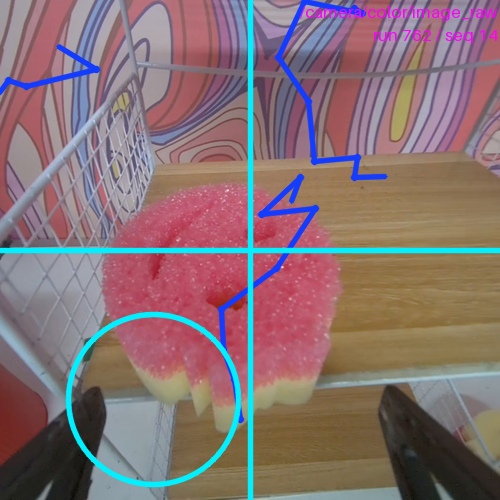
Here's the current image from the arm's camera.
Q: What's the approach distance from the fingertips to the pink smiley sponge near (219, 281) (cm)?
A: 3.0 centimetres
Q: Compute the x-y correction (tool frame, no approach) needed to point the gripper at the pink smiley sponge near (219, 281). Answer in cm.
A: left 0.7 centimetres, up 2.8 centimetres
